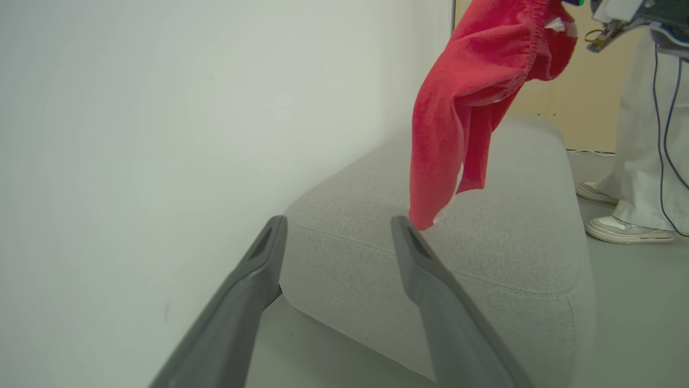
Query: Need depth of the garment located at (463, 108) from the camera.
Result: 22.3 centimetres
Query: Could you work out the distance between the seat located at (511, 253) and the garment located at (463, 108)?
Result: 22.9 centimetres
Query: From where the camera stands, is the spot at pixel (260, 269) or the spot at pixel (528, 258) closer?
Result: the spot at pixel (260, 269)
